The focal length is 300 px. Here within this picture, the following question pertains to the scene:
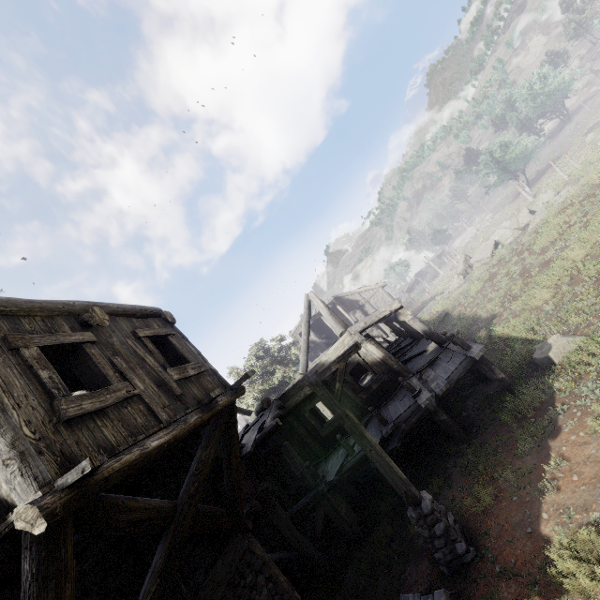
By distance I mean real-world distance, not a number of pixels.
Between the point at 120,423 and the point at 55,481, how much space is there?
1.29 metres

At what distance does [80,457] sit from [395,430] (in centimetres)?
903

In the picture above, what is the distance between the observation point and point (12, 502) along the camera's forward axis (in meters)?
3.15

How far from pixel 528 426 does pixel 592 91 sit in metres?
105

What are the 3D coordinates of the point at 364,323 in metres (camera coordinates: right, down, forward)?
(2.75, 1.02, 12.86)

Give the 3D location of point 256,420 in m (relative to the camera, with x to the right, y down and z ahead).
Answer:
(-1.86, 5.13, 12.78)

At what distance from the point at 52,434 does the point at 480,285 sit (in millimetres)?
22520

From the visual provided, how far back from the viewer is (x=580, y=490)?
5.33 m

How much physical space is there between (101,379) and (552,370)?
439 inches

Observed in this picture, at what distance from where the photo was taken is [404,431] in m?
9.75

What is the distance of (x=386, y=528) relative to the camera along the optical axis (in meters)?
8.78

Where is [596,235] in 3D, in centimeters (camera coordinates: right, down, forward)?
(1227, -266, 1241)

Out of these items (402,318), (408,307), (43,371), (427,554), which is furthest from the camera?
(408,307)

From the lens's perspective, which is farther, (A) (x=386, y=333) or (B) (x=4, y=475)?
(A) (x=386, y=333)

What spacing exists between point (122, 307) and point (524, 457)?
9.81 meters

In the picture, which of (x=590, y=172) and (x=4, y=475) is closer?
(x=4, y=475)

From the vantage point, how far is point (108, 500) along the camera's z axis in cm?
394

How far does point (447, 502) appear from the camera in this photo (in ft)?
26.1

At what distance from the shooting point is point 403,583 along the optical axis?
22.8ft

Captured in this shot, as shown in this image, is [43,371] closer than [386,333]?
Yes

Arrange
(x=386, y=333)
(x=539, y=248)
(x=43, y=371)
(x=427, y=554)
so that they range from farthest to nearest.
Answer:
(x=386, y=333) > (x=539, y=248) > (x=427, y=554) > (x=43, y=371)

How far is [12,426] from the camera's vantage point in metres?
3.25

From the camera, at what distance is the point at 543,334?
10719 millimetres
